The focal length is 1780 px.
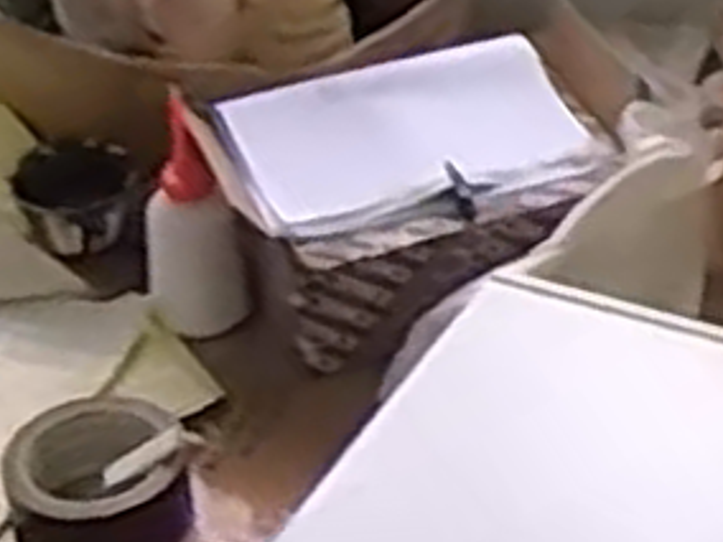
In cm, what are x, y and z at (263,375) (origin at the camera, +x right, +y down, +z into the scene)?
(-5.8, 6.3, 110.4)

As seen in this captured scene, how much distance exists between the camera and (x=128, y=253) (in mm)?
1167

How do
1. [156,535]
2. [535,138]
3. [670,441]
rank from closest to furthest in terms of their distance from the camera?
[670,441]
[156,535]
[535,138]

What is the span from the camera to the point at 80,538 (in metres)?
1.001

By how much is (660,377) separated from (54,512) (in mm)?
339

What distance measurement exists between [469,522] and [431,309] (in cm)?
19.5

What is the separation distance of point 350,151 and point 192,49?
0.122 meters

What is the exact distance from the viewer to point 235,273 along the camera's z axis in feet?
3.684

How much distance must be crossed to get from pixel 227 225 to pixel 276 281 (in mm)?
72

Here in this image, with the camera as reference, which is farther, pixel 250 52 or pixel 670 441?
pixel 250 52

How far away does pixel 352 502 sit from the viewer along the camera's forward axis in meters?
0.902

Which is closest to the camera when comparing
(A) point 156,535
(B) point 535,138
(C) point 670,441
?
(C) point 670,441

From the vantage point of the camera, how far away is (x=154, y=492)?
1.001 m

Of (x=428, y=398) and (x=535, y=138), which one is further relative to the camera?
(x=535, y=138)

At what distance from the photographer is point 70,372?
1.114 m

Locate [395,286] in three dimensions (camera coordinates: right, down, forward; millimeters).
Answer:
(21, 9, 1069)

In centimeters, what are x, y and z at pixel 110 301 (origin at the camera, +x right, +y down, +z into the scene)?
(-15.8, 1.9, 117.0)

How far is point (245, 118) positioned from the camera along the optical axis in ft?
3.750

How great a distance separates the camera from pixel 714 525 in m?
0.853

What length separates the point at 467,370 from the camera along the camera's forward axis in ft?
3.164

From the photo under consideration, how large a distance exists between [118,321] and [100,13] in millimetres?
202

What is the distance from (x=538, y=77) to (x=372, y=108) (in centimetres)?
10.8
